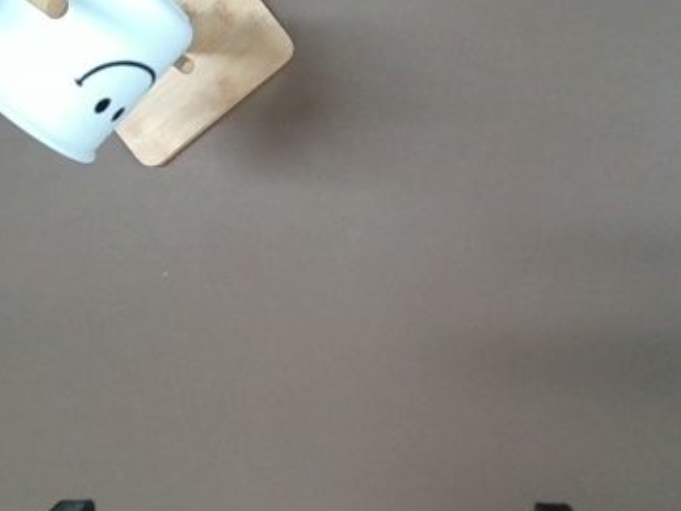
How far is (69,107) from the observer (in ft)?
1.033

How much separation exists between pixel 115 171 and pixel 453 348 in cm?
32.3

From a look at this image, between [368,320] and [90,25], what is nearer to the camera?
[90,25]

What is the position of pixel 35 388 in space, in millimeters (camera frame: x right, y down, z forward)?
(-273, 119, 663)

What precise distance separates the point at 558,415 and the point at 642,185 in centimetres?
20.2

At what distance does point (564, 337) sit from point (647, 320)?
0.069 meters

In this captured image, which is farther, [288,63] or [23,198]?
[23,198]

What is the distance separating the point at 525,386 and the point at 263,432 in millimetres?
229

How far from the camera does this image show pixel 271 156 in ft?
2.015

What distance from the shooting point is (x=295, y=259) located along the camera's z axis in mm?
622

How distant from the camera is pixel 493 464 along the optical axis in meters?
0.623

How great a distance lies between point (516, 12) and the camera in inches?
22.75

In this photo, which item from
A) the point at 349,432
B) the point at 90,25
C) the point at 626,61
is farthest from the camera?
the point at 349,432

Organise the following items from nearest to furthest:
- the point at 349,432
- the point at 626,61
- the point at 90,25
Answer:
the point at 90,25 → the point at 626,61 → the point at 349,432

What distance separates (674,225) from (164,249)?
1.384 feet

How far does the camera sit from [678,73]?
569 mm

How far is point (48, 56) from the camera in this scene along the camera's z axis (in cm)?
30.4

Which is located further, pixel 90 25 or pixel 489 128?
pixel 489 128

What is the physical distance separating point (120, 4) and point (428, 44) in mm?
333

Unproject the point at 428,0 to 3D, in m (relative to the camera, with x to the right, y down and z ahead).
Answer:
(0.071, -0.202, 0.585)

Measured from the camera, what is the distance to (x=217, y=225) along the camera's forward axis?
2.055 feet

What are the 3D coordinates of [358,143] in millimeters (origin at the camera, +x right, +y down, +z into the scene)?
(15, -92, 605)

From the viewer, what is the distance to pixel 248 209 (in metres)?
0.622
